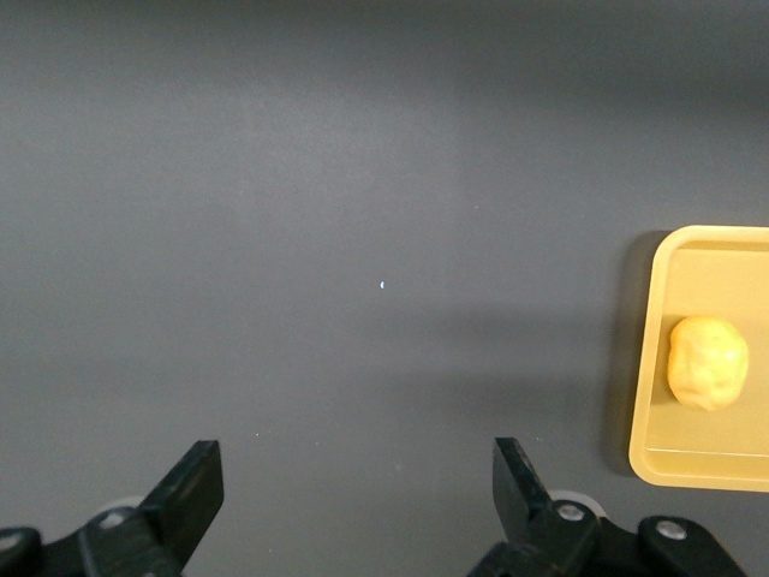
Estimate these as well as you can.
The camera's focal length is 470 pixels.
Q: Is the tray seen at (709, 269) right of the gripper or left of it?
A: right
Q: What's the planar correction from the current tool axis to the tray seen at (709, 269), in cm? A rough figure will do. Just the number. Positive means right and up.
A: [33, 6]
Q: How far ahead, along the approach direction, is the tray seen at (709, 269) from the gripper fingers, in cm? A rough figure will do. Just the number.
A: 30
